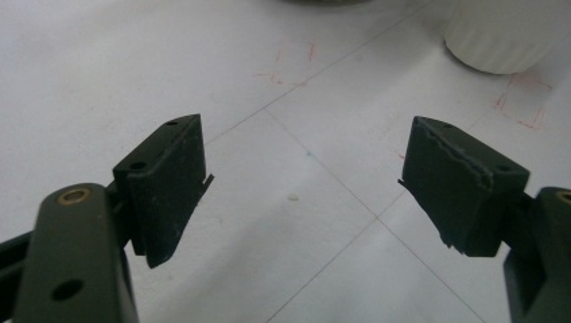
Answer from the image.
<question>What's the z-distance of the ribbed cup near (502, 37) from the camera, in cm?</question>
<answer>16.9</answer>
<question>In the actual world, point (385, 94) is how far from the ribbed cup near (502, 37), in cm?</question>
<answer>7.2</answer>
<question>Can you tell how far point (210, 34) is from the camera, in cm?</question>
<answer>21.4</answer>
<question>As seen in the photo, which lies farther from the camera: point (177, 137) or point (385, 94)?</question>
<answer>point (385, 94)</answer>
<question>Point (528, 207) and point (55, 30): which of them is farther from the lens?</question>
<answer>point (55, 30)</answer>
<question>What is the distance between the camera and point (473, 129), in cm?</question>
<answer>17.4</answer>
